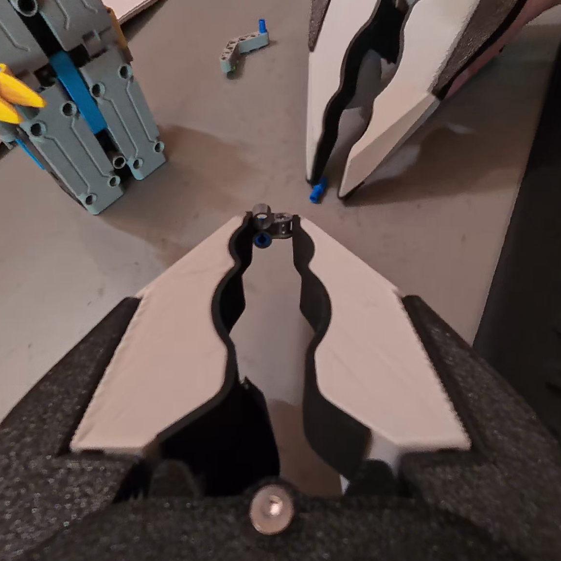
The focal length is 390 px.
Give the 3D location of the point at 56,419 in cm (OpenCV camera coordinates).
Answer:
(-3.8, 2.3, 6.8)

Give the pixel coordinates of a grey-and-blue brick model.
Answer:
[23, 72]

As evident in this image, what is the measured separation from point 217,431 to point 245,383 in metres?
0.099

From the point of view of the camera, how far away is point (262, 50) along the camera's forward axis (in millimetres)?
275

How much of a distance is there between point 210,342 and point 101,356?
2.1cm

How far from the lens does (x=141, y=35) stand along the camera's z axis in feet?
0.956

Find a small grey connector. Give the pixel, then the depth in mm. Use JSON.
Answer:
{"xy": [268, 216], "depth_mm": 143}

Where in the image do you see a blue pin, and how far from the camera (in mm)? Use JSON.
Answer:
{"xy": [262, 26], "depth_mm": 266}

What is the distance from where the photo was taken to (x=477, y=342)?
16.9cm

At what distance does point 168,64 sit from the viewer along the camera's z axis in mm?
273

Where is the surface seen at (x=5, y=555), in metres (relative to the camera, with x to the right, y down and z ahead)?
(-0.035, 0.035, 0.053)

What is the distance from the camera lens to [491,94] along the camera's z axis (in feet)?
0.791

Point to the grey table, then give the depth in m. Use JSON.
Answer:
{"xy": [13, 294], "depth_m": 0.197}

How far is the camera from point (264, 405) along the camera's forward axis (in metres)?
0.168

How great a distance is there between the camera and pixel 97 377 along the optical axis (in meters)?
0.075

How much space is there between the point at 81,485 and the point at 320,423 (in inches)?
1.59

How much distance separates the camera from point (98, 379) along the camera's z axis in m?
0.075
